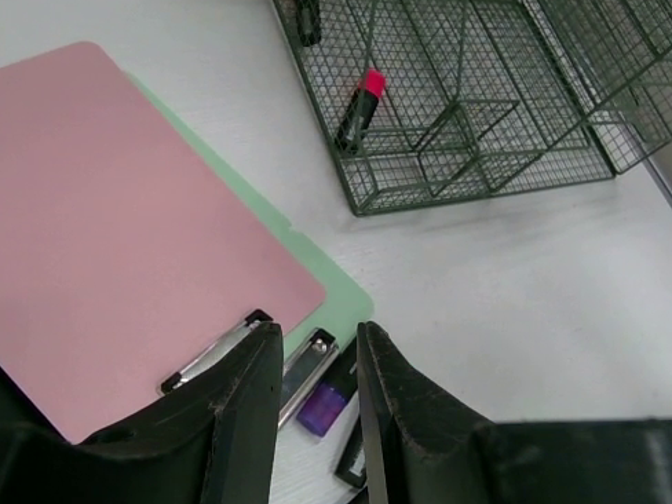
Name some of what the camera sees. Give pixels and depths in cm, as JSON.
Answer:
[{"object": "purple highlighter", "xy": [324, 408], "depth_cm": 39.9}, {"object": "rack", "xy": [515, 73], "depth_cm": 70.2}]

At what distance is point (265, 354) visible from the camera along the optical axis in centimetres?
11.6

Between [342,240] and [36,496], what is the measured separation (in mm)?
453

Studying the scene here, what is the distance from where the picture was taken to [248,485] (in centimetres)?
9.3

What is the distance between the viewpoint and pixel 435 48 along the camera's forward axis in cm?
65.6

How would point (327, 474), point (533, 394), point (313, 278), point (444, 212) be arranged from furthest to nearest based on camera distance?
point (444, 212) > point (533, 394) > point (313, 278) > point (327, 474)

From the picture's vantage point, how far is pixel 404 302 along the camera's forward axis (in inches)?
19.08

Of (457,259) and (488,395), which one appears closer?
(488,395)

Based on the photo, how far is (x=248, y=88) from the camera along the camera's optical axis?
0.521 metres

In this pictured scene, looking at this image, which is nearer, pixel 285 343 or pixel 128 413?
pixel 128 413

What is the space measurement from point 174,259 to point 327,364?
0.469ft

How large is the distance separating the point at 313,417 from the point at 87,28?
38.8 centimetres

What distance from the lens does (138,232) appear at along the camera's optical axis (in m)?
0.413

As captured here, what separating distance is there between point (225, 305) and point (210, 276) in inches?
1.03

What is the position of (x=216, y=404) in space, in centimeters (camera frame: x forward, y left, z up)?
(8.6, 1.9, -2.5)

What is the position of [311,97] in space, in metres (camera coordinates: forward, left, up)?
(0.542, 0.024, 0.153)

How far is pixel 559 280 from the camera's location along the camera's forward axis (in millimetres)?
573

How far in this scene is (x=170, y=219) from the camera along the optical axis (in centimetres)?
42.8
